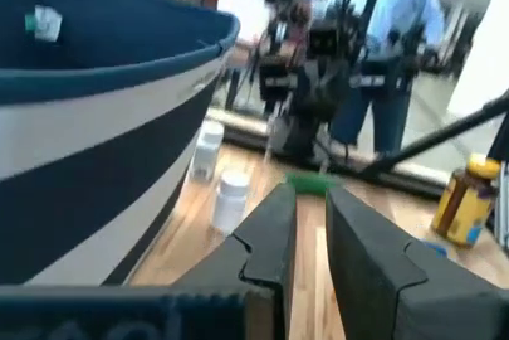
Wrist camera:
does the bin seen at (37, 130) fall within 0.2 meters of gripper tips yes
